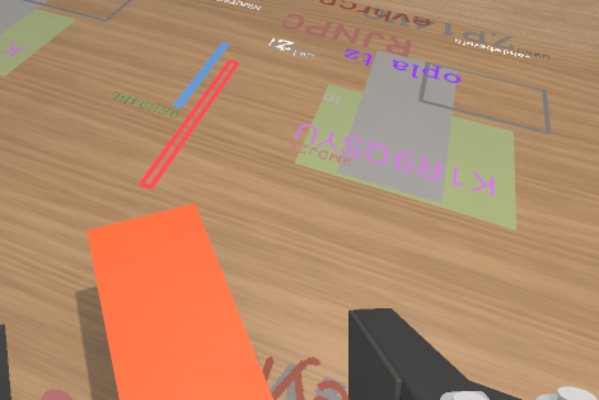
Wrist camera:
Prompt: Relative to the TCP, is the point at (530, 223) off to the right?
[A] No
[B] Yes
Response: [B]

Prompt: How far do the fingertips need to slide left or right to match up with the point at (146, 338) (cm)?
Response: Left by 1.0 cm

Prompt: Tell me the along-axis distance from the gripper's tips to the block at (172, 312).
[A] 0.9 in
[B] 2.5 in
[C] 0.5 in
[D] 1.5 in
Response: [A]

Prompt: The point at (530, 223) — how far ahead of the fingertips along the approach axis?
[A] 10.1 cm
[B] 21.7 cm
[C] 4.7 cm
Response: [A]

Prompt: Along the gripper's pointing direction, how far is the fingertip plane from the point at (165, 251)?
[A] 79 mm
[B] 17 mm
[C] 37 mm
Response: [C]

